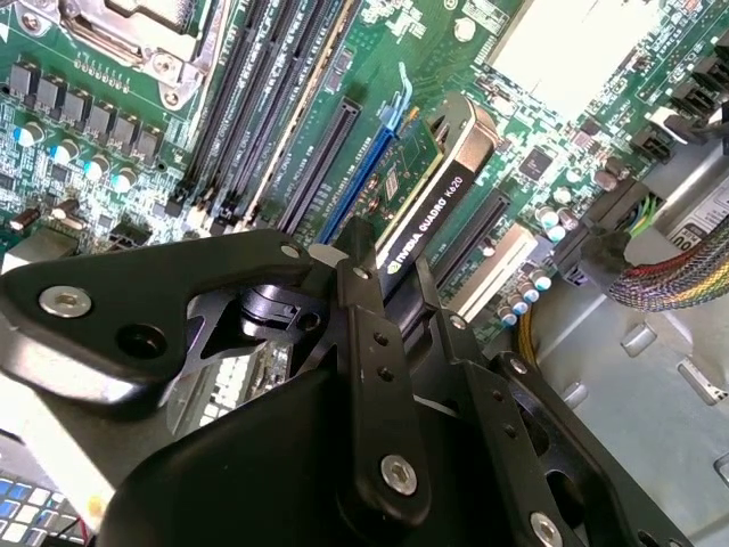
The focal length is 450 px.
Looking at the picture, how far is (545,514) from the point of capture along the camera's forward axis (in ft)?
0.221

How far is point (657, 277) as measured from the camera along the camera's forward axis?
0.151 meters

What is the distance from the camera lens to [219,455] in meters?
0.062

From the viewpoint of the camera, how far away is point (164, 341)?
68mm

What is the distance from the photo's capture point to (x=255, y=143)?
0.650 ft

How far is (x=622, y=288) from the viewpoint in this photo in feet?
0.522

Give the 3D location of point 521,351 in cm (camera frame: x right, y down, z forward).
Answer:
(8.4, 4.2, 23.8)

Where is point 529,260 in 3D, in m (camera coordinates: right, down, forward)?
(0.085, -0.006, 0.230)

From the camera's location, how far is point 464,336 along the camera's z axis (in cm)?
12.0

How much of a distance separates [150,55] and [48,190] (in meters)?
0.086

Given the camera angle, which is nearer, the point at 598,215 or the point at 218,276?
the point at 218,276

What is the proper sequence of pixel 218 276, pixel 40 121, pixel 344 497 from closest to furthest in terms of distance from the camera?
pixel 344 497, pixel 218 276, pixel 40 121

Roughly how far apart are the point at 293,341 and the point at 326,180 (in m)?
0.113

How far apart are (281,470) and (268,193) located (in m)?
0.164

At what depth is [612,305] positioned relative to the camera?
0.205 meters

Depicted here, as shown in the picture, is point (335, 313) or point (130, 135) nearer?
point (335, 313)

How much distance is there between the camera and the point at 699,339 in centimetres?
16.4

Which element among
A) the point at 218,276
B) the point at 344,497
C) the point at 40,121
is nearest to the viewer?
the point at 344,497

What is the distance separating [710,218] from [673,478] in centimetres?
10.2

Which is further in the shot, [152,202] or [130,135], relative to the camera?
[152,202]

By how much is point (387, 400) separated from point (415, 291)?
0.062m

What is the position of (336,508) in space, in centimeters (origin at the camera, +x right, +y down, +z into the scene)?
(-0.4, 3.3, 6.2)

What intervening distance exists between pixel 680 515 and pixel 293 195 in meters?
0.190
